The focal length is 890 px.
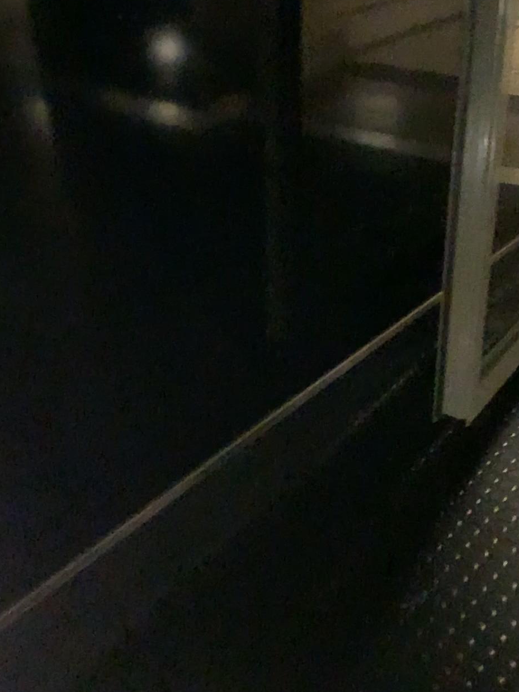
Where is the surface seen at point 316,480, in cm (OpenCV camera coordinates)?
(11, 26, 177)

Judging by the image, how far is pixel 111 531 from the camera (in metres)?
1.41

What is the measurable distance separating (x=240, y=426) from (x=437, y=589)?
0.43 meters

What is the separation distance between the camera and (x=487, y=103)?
58.5 inches

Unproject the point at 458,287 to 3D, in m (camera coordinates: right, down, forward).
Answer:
(0.36, -0.11, 1.61)

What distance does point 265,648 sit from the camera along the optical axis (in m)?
1.45

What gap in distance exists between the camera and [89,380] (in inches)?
49.2

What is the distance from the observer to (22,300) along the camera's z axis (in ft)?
3.65

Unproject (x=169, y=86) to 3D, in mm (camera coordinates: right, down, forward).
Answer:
(-122, -352, 1181)

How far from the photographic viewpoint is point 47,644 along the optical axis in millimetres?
1392

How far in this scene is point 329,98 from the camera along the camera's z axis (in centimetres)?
146

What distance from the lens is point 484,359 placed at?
6.08 ft

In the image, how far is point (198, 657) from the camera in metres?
1.46
